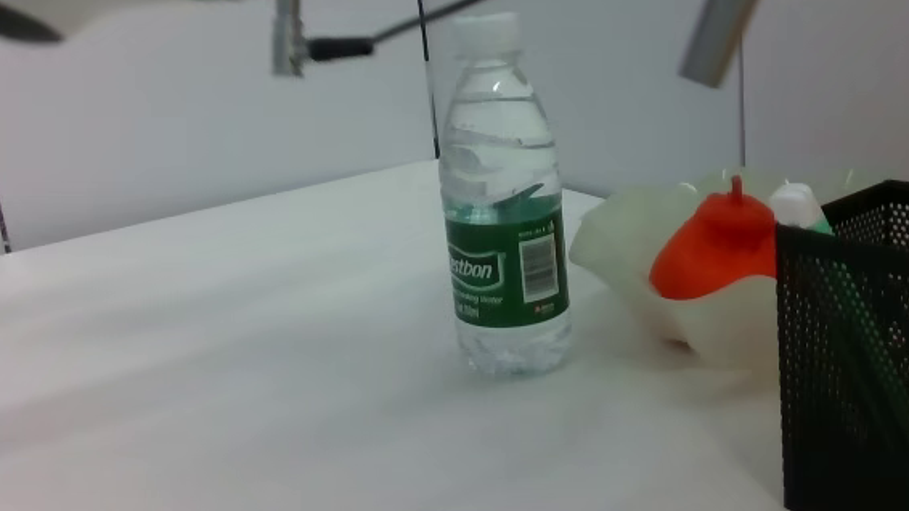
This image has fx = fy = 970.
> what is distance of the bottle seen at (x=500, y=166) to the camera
Depth: 45.9cm.
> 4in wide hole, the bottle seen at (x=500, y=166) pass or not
yes
